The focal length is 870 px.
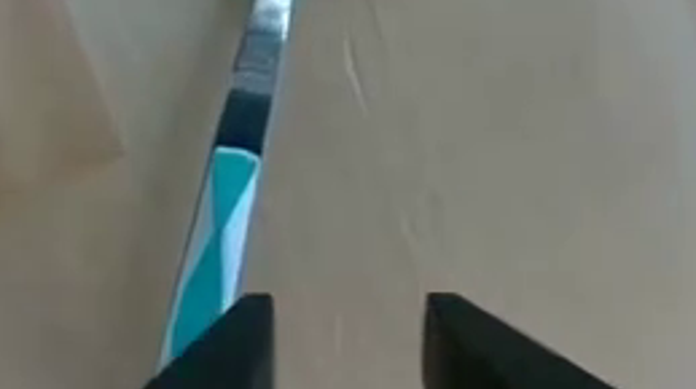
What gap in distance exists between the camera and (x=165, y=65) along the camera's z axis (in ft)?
0.410

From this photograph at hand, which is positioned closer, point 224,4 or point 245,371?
point 245,371

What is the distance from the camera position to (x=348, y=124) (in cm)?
13.0

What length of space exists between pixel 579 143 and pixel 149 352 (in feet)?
0.235

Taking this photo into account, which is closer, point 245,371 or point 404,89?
point 245,371

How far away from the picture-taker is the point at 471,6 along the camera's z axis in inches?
5.16

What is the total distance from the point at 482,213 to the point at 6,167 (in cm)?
7.0

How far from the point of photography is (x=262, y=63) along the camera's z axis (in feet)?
0.409

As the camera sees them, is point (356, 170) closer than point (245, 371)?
No

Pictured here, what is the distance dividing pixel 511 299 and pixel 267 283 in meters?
0.037

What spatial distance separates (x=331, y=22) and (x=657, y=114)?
0.170ft

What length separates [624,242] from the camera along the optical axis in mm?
137

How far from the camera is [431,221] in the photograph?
0.133 m

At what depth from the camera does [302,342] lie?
131 millimetres

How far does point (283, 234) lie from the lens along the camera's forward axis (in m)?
0.130

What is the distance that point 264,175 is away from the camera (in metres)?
0.128

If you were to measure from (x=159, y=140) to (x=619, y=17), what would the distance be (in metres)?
0.071

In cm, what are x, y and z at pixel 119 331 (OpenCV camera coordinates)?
(-3.4, 2.0, 12.7)

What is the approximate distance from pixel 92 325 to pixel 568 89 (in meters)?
0.079

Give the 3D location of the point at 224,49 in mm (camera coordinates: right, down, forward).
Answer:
(-18, -21, 126)

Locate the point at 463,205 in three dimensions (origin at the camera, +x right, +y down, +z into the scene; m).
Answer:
(0.017, 0.002, 0.133)
